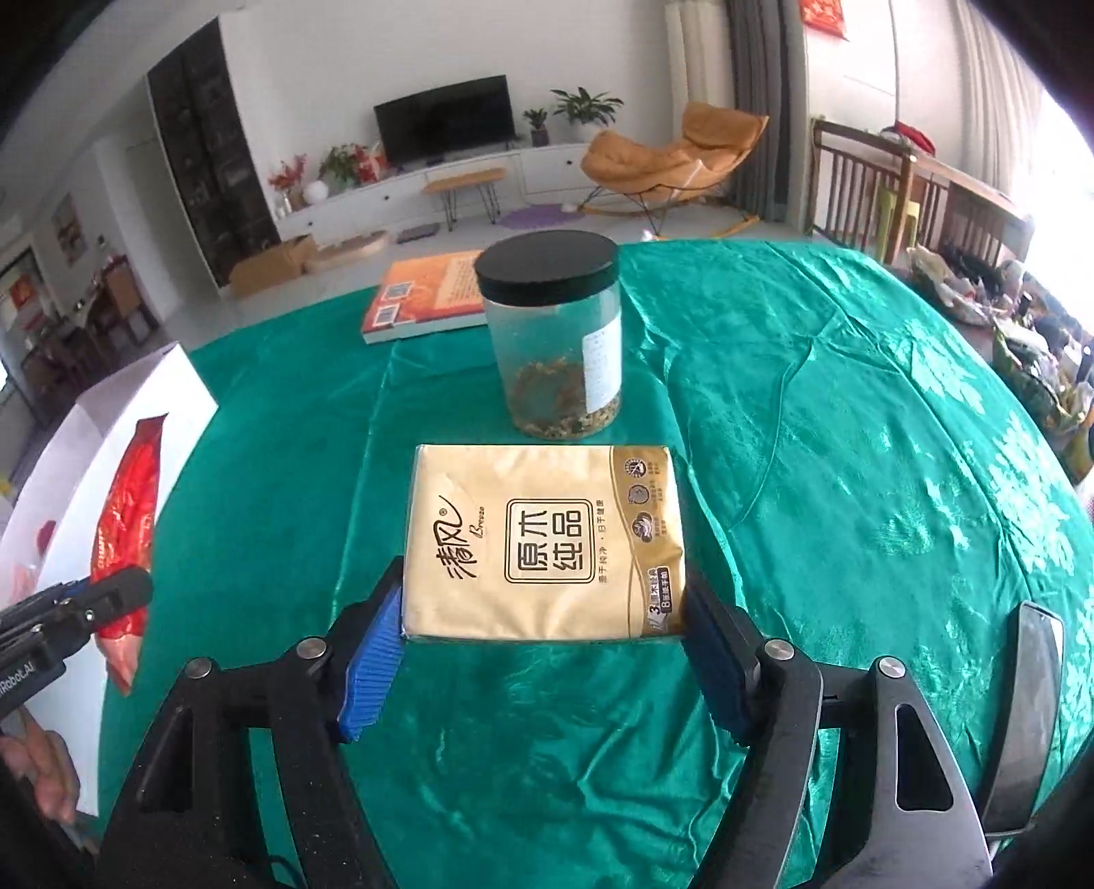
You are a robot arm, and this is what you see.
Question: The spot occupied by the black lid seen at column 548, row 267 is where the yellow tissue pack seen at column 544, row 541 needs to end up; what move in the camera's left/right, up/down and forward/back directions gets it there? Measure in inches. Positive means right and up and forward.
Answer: [0.1, 4.7, 4.1]

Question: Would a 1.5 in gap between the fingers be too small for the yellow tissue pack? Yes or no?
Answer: Yes.

